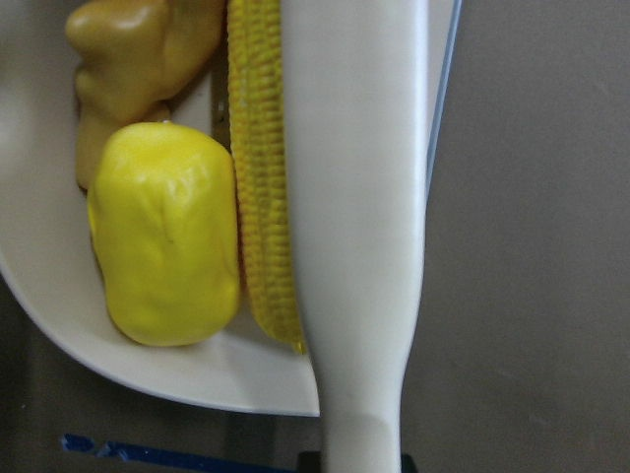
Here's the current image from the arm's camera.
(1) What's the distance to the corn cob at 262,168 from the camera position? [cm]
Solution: The camera is 14.9 cm from the corn cob at 262,168.
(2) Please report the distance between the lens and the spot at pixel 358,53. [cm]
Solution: Roughly 10.2 cm.
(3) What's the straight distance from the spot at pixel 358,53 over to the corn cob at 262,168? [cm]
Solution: ~5.8 cm
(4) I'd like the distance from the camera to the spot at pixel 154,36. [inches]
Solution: It's about 6.7 in away.
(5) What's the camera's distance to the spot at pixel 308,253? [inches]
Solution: About 4.3 in.
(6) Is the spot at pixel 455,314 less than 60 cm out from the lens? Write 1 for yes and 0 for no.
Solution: 1
